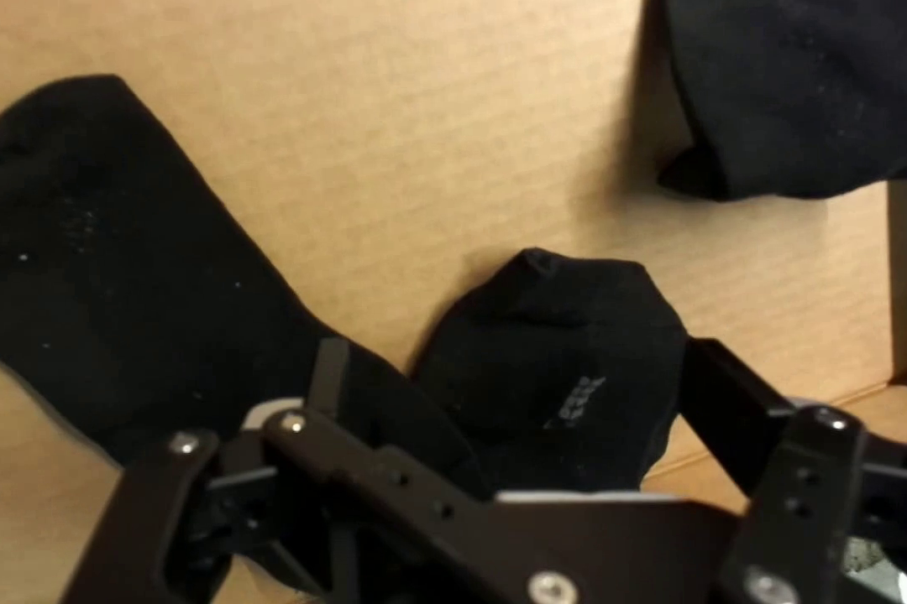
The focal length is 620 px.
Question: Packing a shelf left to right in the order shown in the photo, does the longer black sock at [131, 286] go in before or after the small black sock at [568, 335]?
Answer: before

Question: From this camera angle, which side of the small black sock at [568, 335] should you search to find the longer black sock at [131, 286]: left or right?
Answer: left

